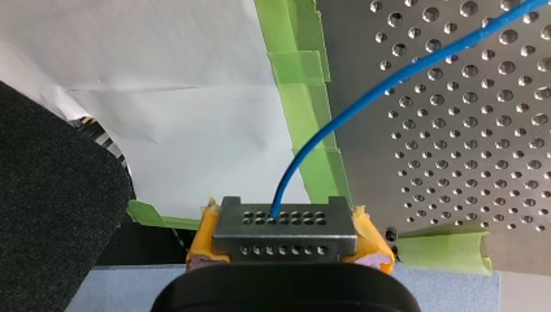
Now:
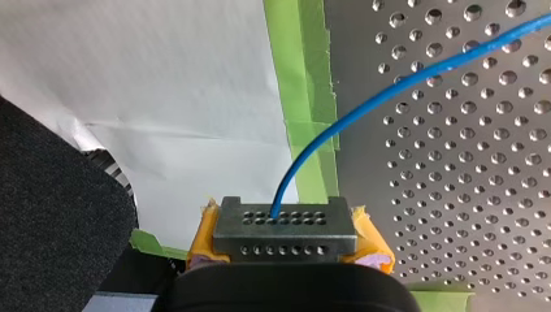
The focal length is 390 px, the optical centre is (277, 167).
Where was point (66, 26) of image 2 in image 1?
out of view
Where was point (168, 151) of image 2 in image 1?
[153, 109]
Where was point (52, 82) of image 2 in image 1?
[27, 46]
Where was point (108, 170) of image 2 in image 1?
[98, 141]
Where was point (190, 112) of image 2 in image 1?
[169, 60]
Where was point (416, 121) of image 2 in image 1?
[412, 35]
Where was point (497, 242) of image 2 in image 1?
[510, 170]
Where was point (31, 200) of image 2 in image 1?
[19, 173]
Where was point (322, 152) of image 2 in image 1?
[313, 87]
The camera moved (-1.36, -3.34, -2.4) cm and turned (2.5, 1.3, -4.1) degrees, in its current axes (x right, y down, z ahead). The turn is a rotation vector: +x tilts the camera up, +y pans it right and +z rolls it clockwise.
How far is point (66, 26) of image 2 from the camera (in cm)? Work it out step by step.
In image 1: out of view, so can't triangulate
Depth ≈ 35.4 cm
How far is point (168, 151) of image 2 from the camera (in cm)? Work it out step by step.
In image 1: (153, 109)
Lens distortion: small
With the camera's turn undone = (153, 109) rotated by (-2.5, -1.3, 4.1) degrees = (148, 117)
Disparity in y = 117 − 151 = -34 px
Pixels from centre = 117 − 167 = -50 px
Depth = (focal length × move down − pixels from centre × move ahead) / disparity = (390 × (-3.34) − (-50) × (-2.4)) / (-34) = (-1302.6 − 120) / (-34) = -1422.6 / (-34) = 41.8 cm
